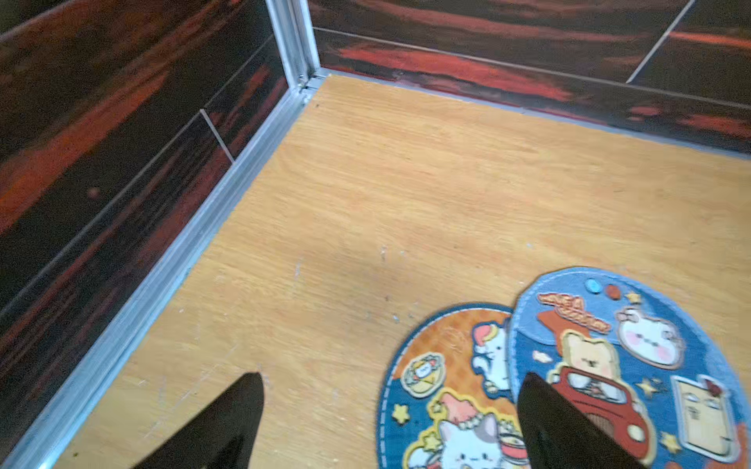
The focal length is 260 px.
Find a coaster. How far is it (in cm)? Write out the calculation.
Position in the image: (447, 411)
Edges: (381, 394), (509, 384)
Size in the image = sqrt((509 - 381)^2 + (394 - 384)^2) = 128 px
Real size ≈ 10.1 cm
Distance from the camera = focal length * real size / size in the image = 260 * 10.1 / 128 = 20.5 cm
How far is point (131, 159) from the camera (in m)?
0.258
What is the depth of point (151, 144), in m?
0.272
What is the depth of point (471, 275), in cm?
25.3
